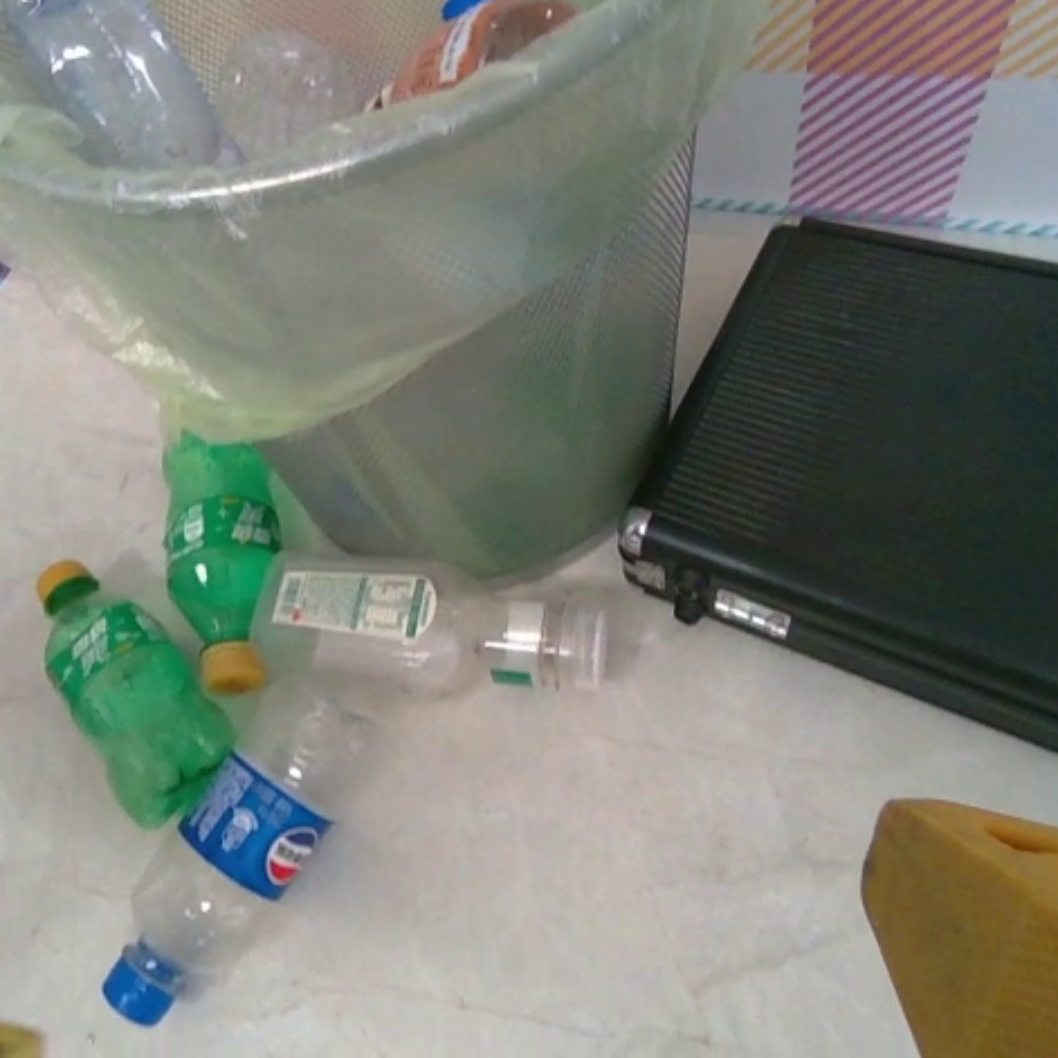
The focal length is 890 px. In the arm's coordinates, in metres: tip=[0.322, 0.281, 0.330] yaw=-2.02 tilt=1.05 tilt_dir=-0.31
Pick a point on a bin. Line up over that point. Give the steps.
Bin: at (445, 362)
Going straight down, the gripper lands at: (609, 1024)
Offset right in the image ≈ -0.020 m
Offset up in the image ≈ 0.180 m
Image right, in the arm's axes = (cos(yaw), sin(yaw)) = (cos(-2.02), sin(-2.02)) = (-0.434, -0.901)
Image up, in the arm's axes = (-sin(yaw), cos(yaw)) = (0.901, -0.434)
Move = offset right * image right + offset up * image up = -0.020 * (-0.434, -0.901) + 0.180 * (0.901, -0.434) = (0.171, -0.060) m
Goal = tip + move = (0.322, 0.281) + (0.171, -0.060) = (0.493, 0.221) m
Distance to move = sqrt(0.171^2 + (-0.060)^2) = 0.181 m
Already lined up (within 0.02 m)? 0.181 >= 0.02, so no
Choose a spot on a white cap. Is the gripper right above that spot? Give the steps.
White cap: at (582, 648)
Going straight down, the gripper lands at: (609, 1024)
Offset right in the image ≈ 0.008 m (measured parallel to the ground, though from here the point appears left of the landing spot)
Offset up in the image ≈ 0.139 m
Image right, in the arm's axes = (cos(yaw), sin(yaw)) = (cos(-2.02), sin(-2.02)) = (-0.434, -0.901)
Image up, in the arm's axes = (-sin(yaw), cos(yaw)) = (0.901, -0.434)
Move = offset right * image right + offset up * image up = 0.008 * (-0.434, -0.901) + 0.139 * (0.901, -0.434) = (0.122, -0.068) m
Goal = tip + move = (0.322, 0.281) + (0.122, -0.068) = (0.444, 0.213) m
Distance to move = sqrt(0.122^2 + (-0.068)^2) = 0.140 m
Lined up (within 0.02 m)? 0.140 >= 0.02, so no
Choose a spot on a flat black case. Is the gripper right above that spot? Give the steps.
Flat black case: at (928, 486)
Going straight down, the gripper lands at: (609, 1024)
Offset right in the image ≈ 0.155 m
Offset up in the image ≈ 0.186 m
Image right, in the arm's axes = (cos(yaw), sin(yaw)) = (cos(-2.02), sin(-2.02)) = (-0.434, -0.901)
Image up, in the arm's axes = (-sin(yaw), cos(yaw)) = (0.901, -0.434)
Move = offset right * image right + offset up * image up = 0.155 * (-0.434, -0.901) + 0.186 * (0.901, -0.434) = (0.100, -0.220) m
Goal = tip + move = (0.322, 0.281) + (0.100, -0.220) = (0.422, 0.061) m
Distance to move = sqrt(0.100^2 + (-0.220)^2) = 0.242 m
Lined up (within 0.02 m)? 0.242 >= 0.02, so no
